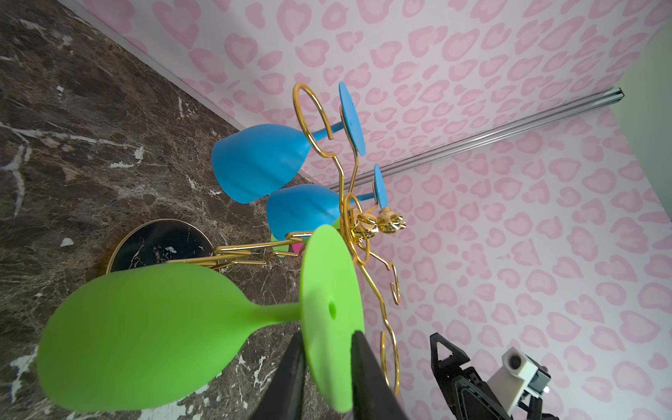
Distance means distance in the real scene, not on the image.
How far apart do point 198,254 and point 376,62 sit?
0.497 m

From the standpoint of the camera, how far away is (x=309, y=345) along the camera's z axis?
8.2 cm

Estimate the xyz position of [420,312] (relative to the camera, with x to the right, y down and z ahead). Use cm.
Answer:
(32.7, 33.6, 82.1)

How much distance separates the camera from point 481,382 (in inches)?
14.54

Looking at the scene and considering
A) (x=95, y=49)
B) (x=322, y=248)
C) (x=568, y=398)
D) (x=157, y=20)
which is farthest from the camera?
(x=568, y=398)

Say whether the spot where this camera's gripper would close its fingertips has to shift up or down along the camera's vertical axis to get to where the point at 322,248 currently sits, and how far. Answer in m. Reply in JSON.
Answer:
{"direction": "up", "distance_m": 0.034}

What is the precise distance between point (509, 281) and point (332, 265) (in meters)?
0.859

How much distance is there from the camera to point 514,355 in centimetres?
35.0

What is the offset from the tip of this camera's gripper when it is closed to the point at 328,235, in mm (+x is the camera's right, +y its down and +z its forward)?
(1, -39, 24)

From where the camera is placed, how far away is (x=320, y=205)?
33.7 cm

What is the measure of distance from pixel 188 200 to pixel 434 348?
483mm

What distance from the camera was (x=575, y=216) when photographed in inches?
27.52

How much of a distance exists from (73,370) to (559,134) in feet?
3.680

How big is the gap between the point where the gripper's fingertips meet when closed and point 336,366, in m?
0.012

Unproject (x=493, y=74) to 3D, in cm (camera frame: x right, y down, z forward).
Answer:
(42.2, -32.1, 59.4)

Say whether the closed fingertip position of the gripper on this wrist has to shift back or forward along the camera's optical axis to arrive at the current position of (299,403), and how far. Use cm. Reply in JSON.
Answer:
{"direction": "back", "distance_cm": 2.1}

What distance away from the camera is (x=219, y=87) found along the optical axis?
49.8 centimetres

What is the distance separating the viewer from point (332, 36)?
44.1 centimetres

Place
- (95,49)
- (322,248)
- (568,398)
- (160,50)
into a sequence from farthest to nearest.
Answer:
(568,398), (160,50), (95,49), (322,248)

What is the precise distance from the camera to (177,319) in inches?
4.94

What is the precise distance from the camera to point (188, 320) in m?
0.126

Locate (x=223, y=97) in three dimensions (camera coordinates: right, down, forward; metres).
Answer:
(-0.230, -0.234, 0.522)

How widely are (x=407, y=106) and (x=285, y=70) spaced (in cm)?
34.7

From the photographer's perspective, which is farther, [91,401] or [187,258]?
[187,258]

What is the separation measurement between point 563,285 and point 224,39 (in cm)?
103.0

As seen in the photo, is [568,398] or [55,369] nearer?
[55,369]
